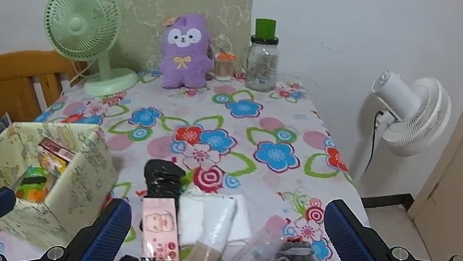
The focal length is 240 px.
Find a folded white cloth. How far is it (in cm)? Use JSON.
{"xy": [192, 219], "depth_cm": 27.8}
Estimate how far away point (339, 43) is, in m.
0.69
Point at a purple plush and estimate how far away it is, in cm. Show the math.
Position in the image: (186, 52)
Edge pixels: (161, 51), (209, 50)
Size in pixels = √((209 - 161)² + (51 - 50)²) = 48 px
Actual size ≈ 13.0 cm
Distance from the camera = focal length × actual size / size in pixels = 240 × 13.0 / 48 = 65.0 cm
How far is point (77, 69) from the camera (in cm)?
70.3
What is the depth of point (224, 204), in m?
0.27
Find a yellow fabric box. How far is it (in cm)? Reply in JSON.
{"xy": [79, 199], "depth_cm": 23.8}
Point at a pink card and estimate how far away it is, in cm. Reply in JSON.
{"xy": [160, 232], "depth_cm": 25.5}
